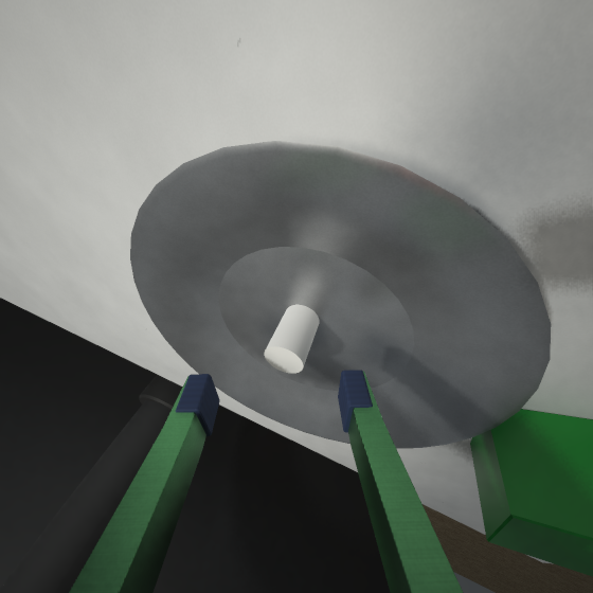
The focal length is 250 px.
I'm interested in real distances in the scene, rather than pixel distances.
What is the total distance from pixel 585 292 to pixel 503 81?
9.0 cm

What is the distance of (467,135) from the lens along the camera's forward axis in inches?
3.28

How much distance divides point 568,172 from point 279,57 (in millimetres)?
104

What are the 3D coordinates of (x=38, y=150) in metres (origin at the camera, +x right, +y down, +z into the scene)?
(-0.156, -0.088, 0.150)

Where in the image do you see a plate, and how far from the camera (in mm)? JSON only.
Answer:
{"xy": [363, 280], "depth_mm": 128}

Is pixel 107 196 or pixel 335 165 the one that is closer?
pixel 335 165

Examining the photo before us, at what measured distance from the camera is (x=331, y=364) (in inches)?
7.27

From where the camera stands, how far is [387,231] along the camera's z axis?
98mm

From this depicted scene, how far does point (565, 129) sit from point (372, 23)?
67 mm

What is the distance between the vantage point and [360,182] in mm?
84

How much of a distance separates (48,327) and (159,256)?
27.73 inches

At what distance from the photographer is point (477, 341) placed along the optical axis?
11.7 centimetres

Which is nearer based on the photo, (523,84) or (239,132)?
(523,84)

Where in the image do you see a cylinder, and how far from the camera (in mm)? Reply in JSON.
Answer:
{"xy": [292, 339], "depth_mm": 135}

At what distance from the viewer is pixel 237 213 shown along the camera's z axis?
4.60 inches

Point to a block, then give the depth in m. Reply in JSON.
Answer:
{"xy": [538, 486], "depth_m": 0.126}

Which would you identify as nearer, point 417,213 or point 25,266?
point 417,213

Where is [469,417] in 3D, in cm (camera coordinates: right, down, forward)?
(10.2, 7.2, 14.6)

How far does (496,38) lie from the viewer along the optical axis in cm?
6.9

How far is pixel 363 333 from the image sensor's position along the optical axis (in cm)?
15.3
